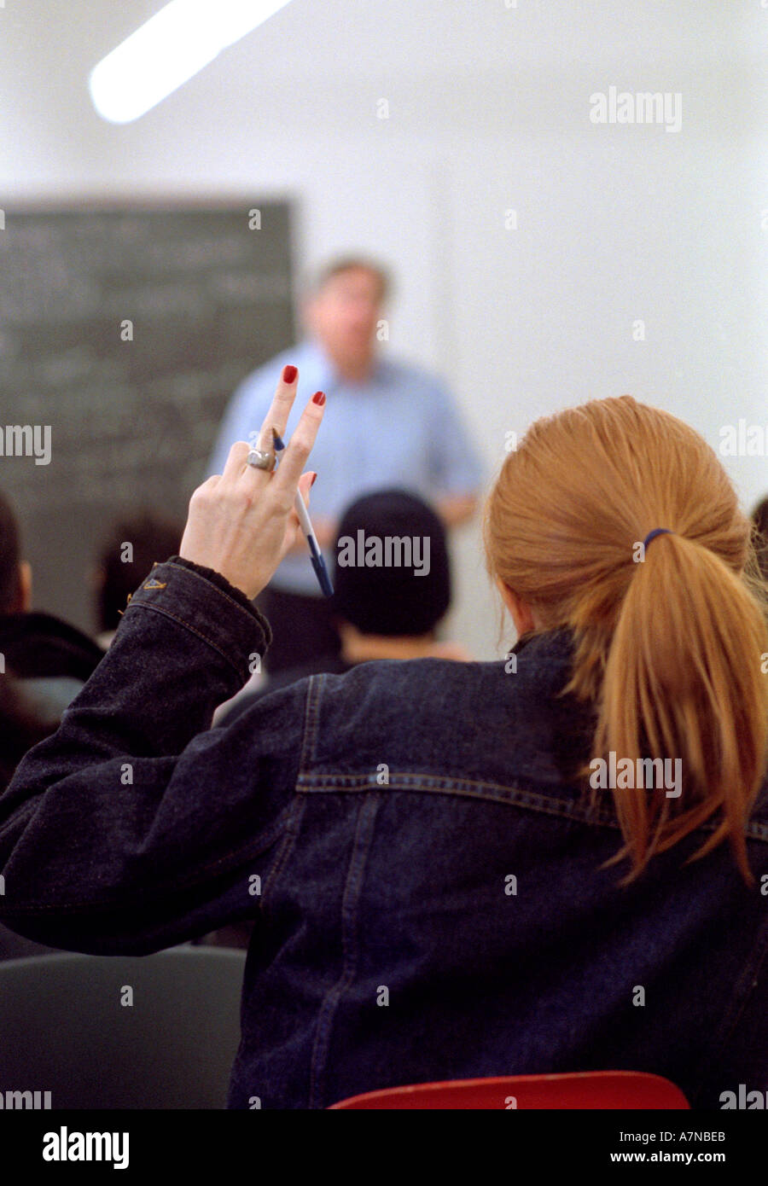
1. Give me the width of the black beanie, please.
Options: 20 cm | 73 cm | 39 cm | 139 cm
20 cm
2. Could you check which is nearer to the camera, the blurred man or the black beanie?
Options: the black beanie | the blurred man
the black beanie
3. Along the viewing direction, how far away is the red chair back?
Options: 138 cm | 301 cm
138 cm
